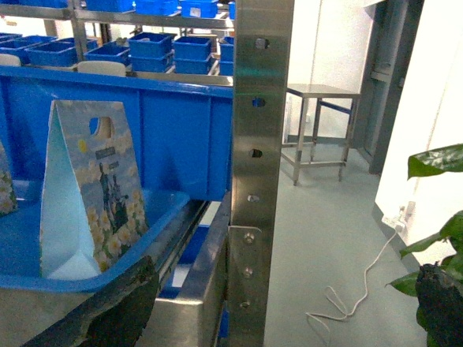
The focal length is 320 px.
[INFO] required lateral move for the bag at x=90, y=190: Left.
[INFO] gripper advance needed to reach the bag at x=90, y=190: 15 centimetres.
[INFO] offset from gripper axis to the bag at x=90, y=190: 15 centimetres to the left, 6 centimetres down.
